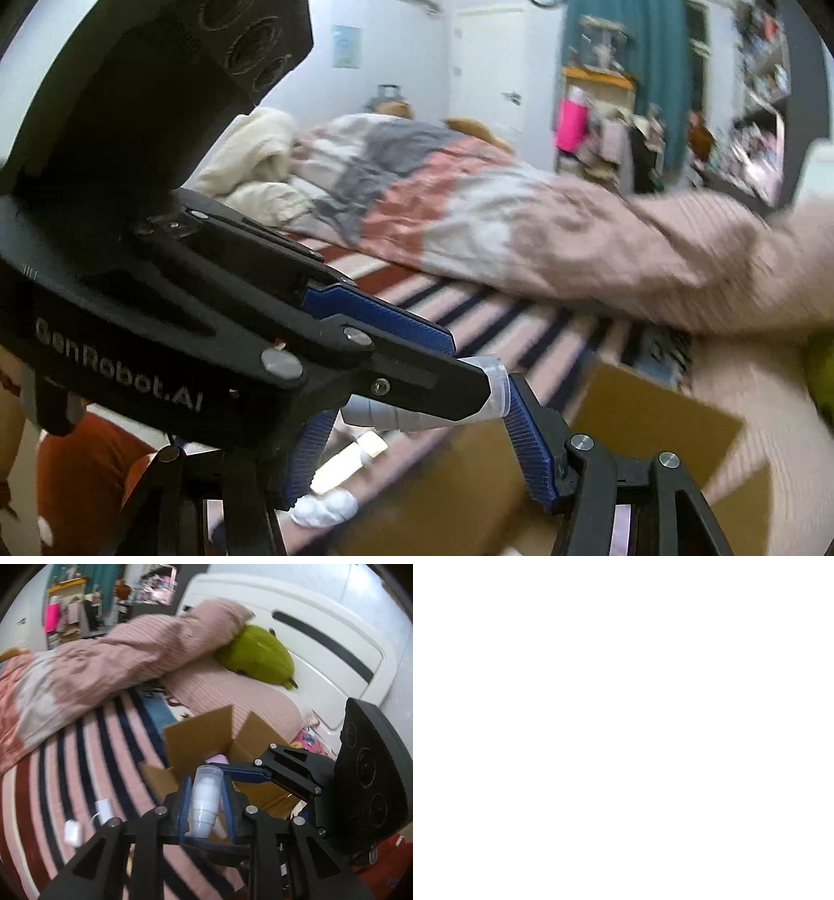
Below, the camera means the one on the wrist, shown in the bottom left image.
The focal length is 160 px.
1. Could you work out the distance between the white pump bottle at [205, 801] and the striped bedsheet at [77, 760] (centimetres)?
About 35.4 centimetres.
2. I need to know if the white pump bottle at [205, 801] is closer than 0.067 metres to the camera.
Nope.
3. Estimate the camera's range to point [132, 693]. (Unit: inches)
About 19.1 inches.
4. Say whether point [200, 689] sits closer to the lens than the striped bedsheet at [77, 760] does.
Nope.
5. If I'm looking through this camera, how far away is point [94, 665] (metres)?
About 0.314 metres.
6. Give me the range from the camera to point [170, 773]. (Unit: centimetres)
About 23.0 centimetres.
